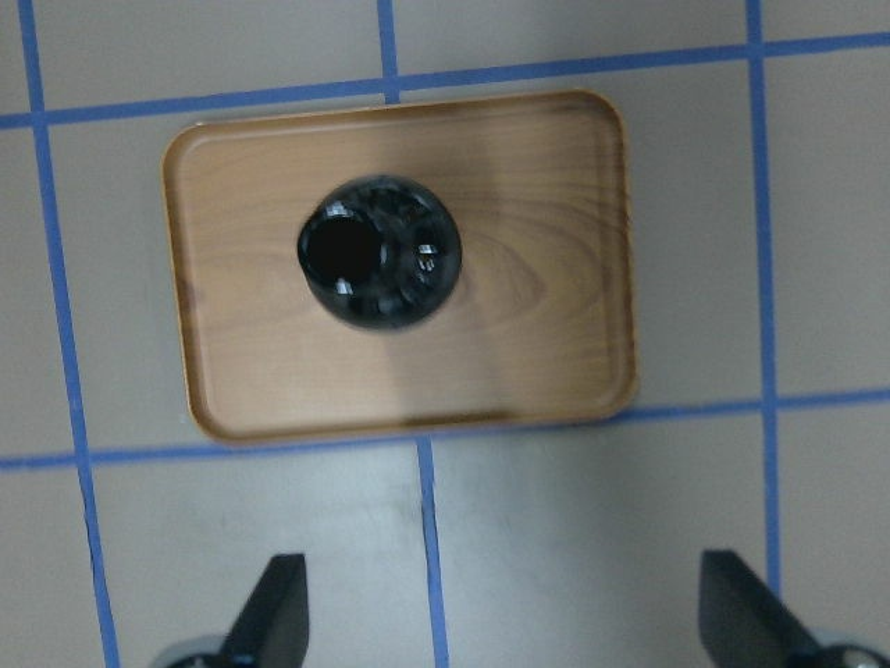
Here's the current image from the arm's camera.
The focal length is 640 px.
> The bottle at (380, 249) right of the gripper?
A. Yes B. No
B
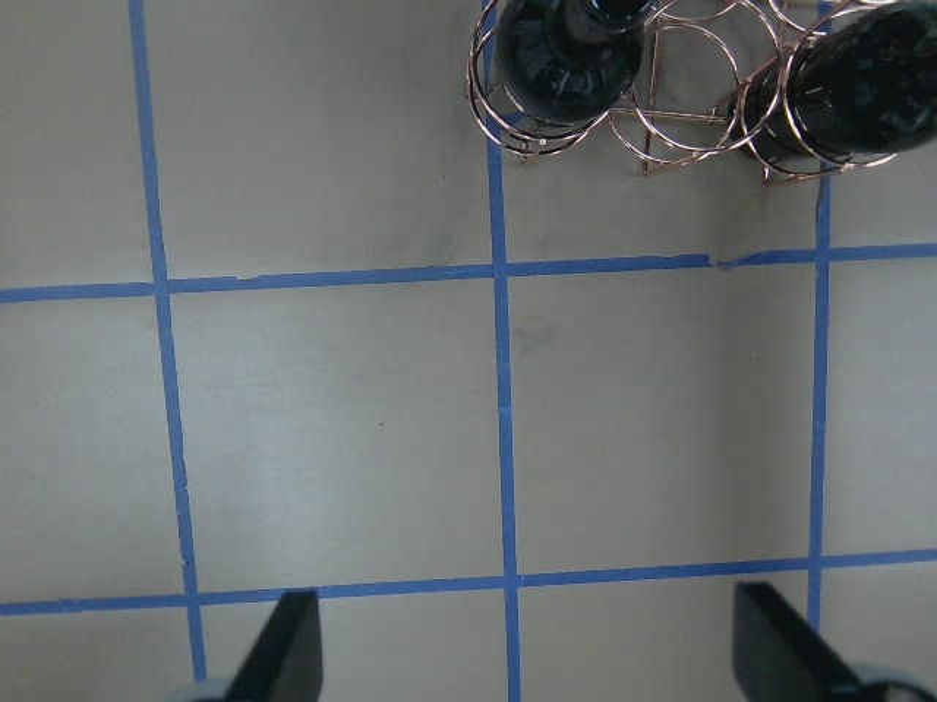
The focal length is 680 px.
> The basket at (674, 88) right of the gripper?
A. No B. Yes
B
